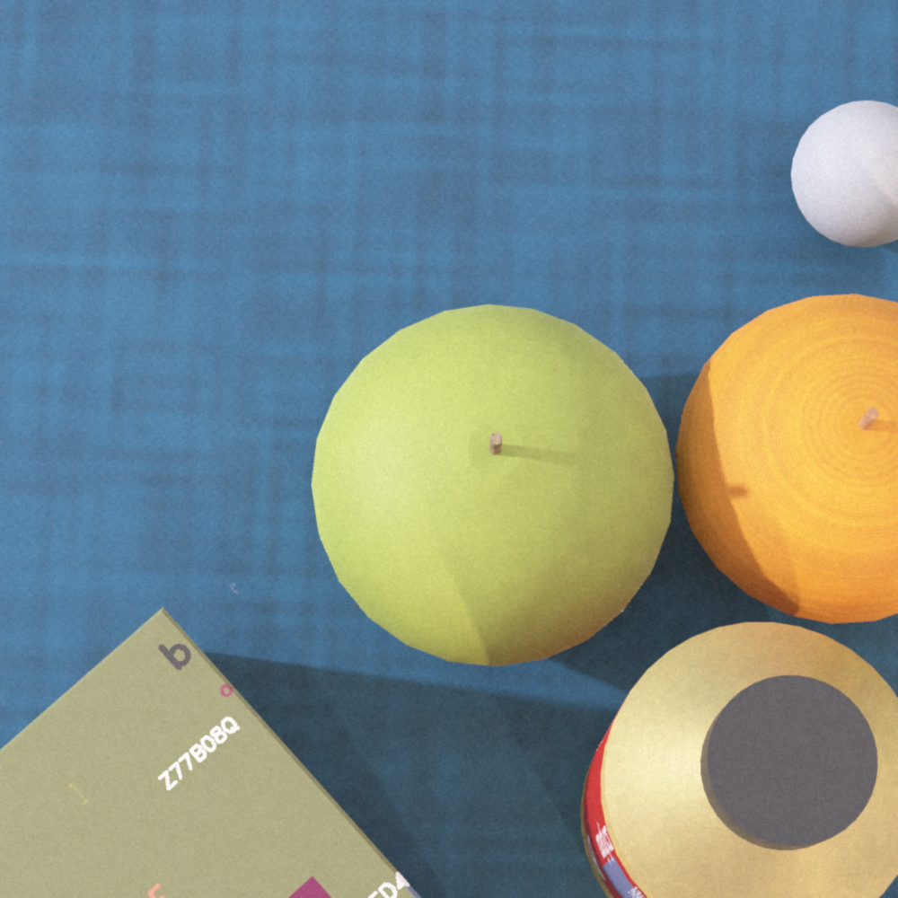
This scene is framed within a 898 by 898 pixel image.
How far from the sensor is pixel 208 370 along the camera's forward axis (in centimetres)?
59.8

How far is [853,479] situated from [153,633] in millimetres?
148

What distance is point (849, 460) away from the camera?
0.526m

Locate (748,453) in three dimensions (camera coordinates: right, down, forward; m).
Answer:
(0.063, 0.001, 0.532)

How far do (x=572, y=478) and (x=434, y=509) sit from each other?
0.029 m

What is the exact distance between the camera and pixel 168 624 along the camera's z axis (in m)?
0.520

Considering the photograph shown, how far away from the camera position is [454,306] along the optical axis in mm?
602

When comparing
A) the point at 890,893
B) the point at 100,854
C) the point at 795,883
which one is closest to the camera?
the point at 795,883

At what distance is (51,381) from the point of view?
1.961 feet

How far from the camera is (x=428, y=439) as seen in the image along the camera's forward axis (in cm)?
52.2

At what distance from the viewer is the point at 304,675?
583 mm

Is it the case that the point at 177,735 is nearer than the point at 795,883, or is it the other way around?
the point at 795,883

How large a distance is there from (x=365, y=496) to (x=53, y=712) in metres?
0.078

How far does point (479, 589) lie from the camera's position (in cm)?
52.3

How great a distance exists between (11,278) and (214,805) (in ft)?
0.512

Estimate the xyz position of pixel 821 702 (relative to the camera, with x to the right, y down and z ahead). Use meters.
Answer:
(0.066, 0.045, 0.446)

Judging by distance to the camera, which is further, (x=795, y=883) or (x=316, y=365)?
(x=316, y=365)
